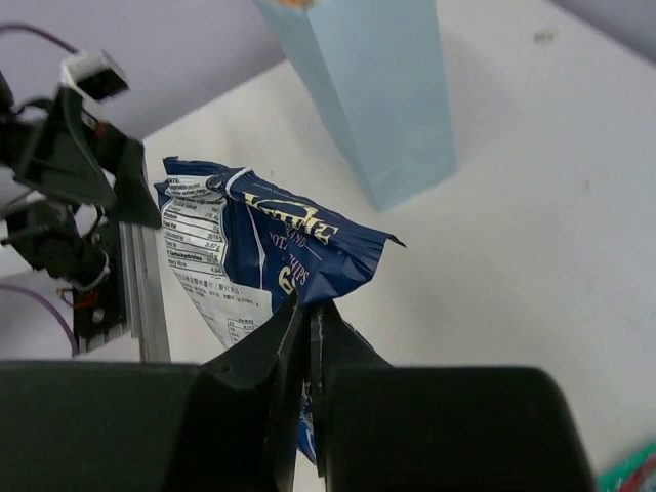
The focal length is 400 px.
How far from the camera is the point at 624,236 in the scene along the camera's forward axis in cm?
40.0

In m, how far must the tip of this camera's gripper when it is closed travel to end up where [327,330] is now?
0.051

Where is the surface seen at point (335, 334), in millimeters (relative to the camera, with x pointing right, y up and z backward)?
(2, -20, -96)

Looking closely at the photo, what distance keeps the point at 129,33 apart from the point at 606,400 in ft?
2.693

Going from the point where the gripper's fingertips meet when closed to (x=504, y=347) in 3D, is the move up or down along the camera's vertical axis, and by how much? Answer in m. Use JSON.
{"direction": "down", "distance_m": 0.076}

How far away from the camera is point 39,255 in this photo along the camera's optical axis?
50.2cm

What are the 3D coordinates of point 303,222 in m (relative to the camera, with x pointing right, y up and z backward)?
(-0.008, 0.010, -0.132)

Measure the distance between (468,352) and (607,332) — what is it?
0.124m

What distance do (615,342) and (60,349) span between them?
0.685m

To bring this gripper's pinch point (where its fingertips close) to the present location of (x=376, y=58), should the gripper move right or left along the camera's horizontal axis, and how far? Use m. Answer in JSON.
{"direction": "right", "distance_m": 0.049}

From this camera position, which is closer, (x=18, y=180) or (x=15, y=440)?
(x=15, y=440)

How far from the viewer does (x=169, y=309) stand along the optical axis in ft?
1.777

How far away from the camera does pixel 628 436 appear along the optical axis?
32.2cm

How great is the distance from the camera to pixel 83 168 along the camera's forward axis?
0.365 meters

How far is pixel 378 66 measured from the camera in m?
0.354

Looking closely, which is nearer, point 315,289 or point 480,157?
point 315,289

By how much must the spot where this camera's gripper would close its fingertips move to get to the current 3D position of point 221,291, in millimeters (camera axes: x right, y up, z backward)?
(-40, -1, -26)

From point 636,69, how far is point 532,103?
0.124m

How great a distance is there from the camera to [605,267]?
39.2 centimetres

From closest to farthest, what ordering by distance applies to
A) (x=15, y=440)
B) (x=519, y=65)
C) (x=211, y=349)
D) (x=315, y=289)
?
(x=15, y=440)
(x=315, y=289)
(x=211, y=349)
(x=519, y=65)

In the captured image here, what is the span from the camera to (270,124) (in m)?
0.669

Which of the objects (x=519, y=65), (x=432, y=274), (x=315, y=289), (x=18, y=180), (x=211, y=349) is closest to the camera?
(x=315, y=289)

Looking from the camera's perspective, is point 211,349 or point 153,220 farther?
point 211,349

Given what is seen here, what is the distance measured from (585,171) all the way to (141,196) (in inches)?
19.83

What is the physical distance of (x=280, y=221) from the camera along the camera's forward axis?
14.5 cm

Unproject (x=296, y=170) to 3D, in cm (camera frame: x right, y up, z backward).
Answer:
(-4.7, 12.1, -59.5)

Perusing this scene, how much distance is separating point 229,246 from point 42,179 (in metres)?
0.299
